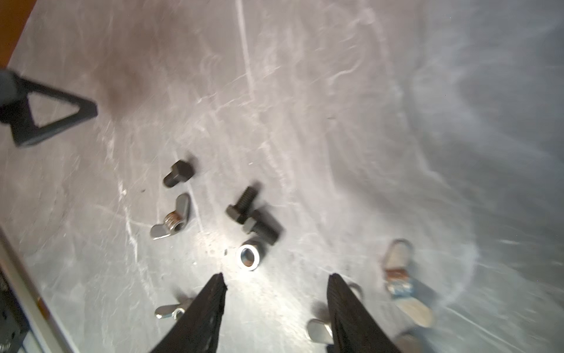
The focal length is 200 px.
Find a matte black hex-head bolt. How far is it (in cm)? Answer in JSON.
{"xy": [238, 211], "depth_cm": 19.0}
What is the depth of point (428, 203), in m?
0.16
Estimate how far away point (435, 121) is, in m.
0.17
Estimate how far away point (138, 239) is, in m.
0.25
